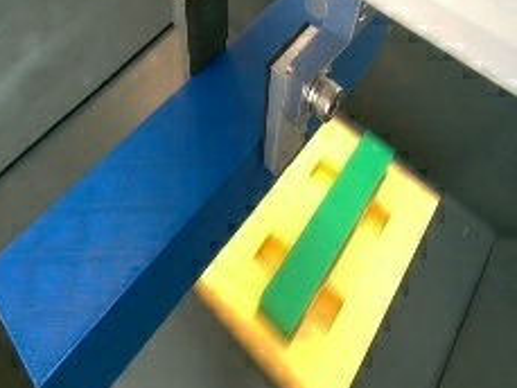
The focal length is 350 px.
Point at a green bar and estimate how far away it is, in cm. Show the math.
Position in the image: (321, 237)
Opposite edges: (273, 323), (378, 142)
Apparent size = sqrt((378 - 273)**2 + (323 - 142)**2) = 209 px
Actual size ~ 20.2 cm
Depth = focal length * actual size / apparent size = 350 * 20.2 / 209 = 33.8 cm
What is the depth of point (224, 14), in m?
0.142
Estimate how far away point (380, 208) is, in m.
0.402
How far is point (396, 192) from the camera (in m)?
0.405
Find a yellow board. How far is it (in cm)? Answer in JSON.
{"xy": [402, 251], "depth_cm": 37.4}
